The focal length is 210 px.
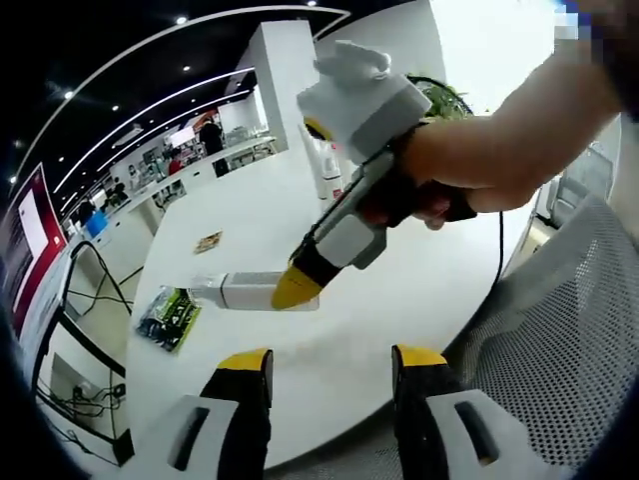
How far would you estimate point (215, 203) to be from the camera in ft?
2.02

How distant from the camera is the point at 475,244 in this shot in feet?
0.88

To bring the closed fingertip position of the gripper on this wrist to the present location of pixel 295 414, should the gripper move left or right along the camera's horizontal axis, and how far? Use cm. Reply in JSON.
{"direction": "left", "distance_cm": 2.8}

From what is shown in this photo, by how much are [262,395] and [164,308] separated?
0.33 m

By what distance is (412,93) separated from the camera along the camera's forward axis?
86mm

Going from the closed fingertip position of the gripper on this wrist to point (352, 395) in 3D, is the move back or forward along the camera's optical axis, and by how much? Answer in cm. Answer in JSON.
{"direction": "forward", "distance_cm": 3.0}

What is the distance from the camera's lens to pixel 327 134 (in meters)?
0.11

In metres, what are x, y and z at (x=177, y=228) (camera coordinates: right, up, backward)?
(-0.476, 0.078, -0.533)

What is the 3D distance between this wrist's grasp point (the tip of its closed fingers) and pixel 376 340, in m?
0.09

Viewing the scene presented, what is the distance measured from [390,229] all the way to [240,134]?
4.49 meters

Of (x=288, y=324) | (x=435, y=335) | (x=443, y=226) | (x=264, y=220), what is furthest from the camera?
(x=264, y=220)

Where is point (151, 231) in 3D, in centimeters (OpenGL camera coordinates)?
(-241.4, 29.5, -209.3)

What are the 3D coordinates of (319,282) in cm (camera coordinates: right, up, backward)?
(-0.6, -1.8, -12.9)

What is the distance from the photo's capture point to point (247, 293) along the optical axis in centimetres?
15.3

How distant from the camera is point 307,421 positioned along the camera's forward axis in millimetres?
140

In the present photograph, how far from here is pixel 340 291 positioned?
25.2cm

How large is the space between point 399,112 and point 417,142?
0.02 meters

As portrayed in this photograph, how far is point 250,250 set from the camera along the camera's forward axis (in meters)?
0.35

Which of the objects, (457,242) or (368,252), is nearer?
(368,252)

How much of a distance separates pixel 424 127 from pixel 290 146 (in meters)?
2.74

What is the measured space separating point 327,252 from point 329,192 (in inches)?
10.32

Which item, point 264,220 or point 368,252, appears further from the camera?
point 264,220

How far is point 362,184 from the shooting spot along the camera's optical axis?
104 millimetres

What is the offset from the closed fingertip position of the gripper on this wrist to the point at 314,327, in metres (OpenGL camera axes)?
(-0.014, -0.030, -0.094)

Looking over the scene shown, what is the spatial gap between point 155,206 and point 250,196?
3120mm

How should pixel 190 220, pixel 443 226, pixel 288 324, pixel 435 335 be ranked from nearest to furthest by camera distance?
pixel 435 335, pixel 288 324, pixel 443 226, pixel 190 220

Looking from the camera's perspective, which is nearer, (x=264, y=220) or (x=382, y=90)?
(x=382, y=90)
